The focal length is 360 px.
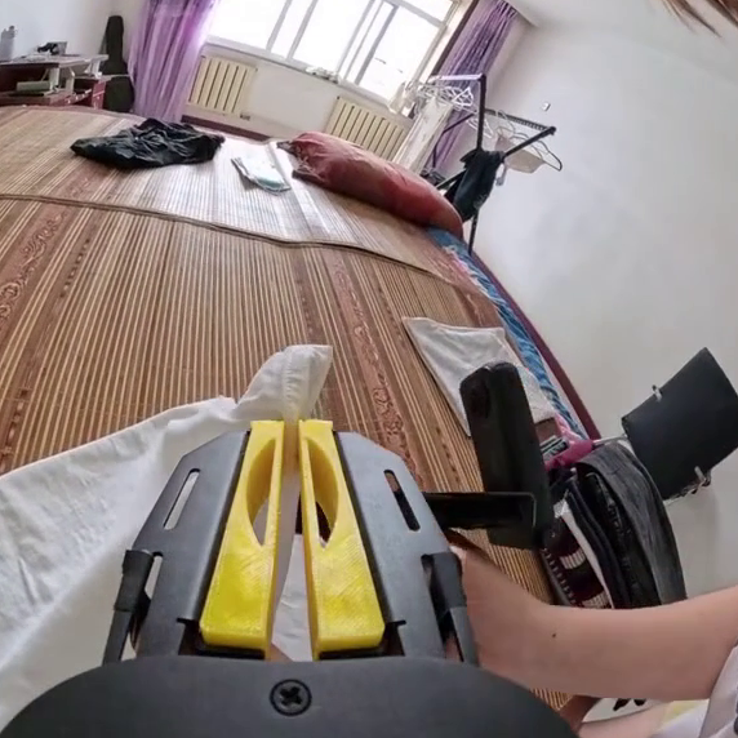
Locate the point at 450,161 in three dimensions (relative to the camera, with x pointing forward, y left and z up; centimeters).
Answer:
(373.6, -98.7, 228.4)

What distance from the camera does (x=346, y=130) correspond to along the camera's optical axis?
12.116 ft

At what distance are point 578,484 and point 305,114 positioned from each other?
424.9 cm

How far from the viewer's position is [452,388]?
2.532 feet

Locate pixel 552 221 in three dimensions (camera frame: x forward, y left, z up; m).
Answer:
(3.166, -1.777, 1.406)

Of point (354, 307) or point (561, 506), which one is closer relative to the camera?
point (561, 506)

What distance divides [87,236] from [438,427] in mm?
807

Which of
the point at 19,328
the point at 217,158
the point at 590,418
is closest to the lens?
the point at 19,328

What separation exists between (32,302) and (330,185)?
43.29 inches

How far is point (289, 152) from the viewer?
1.419 meters

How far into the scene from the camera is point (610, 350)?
104.33 inches

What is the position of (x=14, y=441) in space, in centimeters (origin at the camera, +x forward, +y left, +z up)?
(29.5, 42.9, -7.6)

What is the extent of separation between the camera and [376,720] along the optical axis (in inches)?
1.52

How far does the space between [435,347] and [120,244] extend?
72.0cm

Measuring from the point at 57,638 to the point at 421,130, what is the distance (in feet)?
12.356

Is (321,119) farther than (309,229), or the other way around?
(321,119)

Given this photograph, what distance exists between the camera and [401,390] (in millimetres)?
697

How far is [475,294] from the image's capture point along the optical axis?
1195mm

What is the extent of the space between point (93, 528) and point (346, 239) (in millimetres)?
938

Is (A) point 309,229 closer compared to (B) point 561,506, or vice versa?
(B) point 561,506

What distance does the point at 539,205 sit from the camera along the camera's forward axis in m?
3.276

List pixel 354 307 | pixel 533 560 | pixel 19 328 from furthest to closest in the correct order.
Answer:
1. pixel 354 307
2. pixel 533 560
3. pixel 19 328

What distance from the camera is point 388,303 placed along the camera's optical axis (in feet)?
2.916
